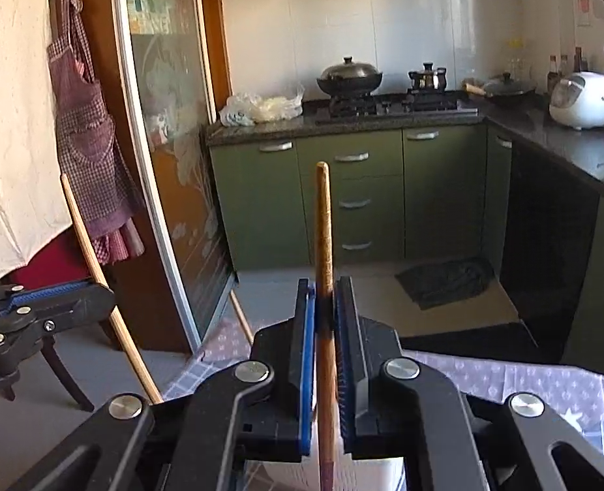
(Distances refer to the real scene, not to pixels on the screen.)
Euclidean distance the point at (x=55, y=311) to the point at (x=167, y=26) = 157 cm
the white utensil holder at (x=366, y=484) depth (from camera) = 31 cm
the white utensil holder at (x=366, y=484) to the point at (x=379, y=221) straight line = 163 cm
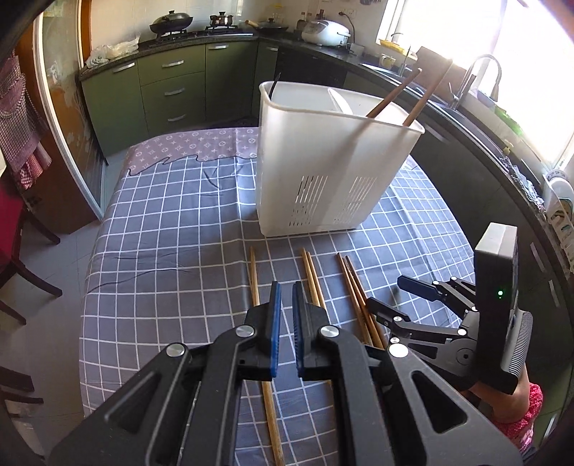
Euclidean distance the table at (x=161, y=251) to the white slotted utensil holder at (x=322, y=161) = 20 cm
the table at (x=161, y=251) depth (from camera) = 22 cm
the single chopstick at (x=255, y=279) to the point at (x=114, y=310) straight line = 16 cm
